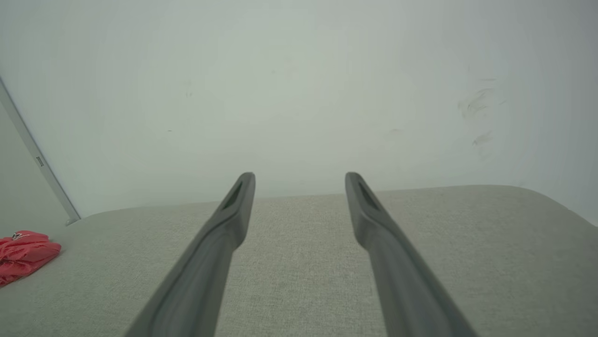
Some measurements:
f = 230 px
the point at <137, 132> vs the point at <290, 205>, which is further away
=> The point at <137, 132>
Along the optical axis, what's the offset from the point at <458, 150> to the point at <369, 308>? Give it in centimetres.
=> -34.5 centimeters
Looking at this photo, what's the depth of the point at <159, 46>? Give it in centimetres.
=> 60.5 centimeters
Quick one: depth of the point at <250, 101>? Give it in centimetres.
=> 62.3 centimeters
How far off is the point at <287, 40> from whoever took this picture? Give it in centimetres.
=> 54.9 centimeters
